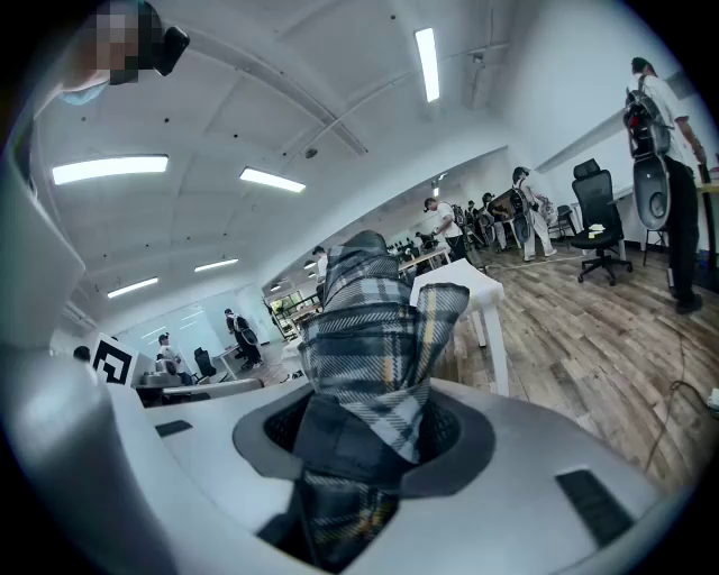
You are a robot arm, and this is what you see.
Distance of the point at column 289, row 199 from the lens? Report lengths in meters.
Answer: 4.152 m.
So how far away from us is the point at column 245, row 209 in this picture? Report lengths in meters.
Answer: 3.731 m.
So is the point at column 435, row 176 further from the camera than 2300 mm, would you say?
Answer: Yes.
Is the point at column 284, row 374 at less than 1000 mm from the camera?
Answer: No.
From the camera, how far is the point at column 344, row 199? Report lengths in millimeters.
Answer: 3896 mm.
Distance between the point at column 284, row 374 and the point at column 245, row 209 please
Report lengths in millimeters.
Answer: 4151 mm.
